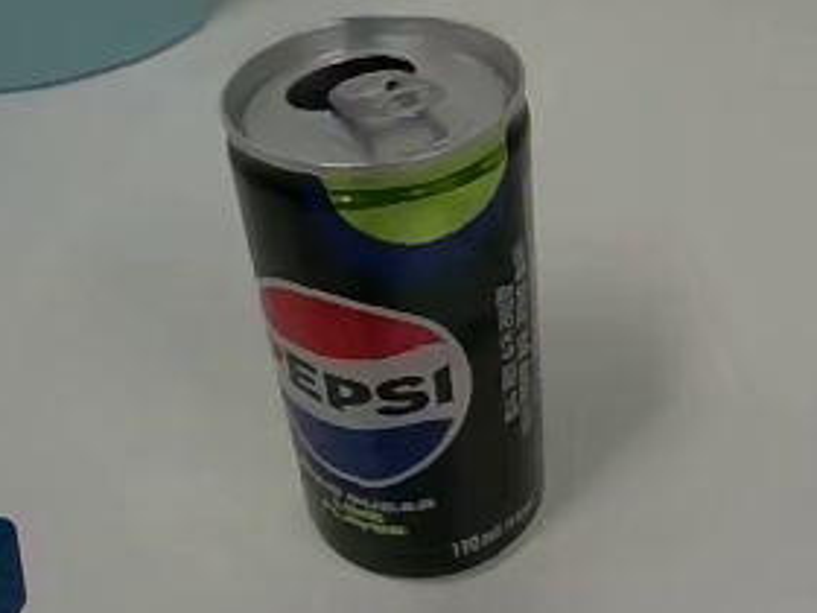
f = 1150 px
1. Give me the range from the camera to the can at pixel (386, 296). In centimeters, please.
About 19.2 cm from the camera.
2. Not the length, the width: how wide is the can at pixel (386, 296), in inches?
About 1.9 in, judging by the image.
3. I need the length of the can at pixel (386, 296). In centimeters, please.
11.2 cm, roughly.
